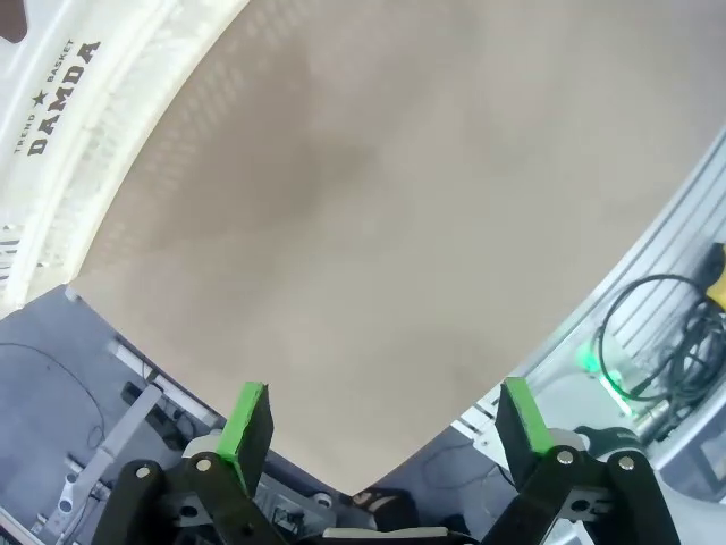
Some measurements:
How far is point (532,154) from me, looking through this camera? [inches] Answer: 11.3 inches
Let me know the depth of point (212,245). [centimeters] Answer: 31.8 centimeters
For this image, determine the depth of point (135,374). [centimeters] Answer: 136.9 centimeters
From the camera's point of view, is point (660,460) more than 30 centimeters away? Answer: Yes
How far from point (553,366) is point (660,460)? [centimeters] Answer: 25.5 centimeters
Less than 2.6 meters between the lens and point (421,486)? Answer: Yes
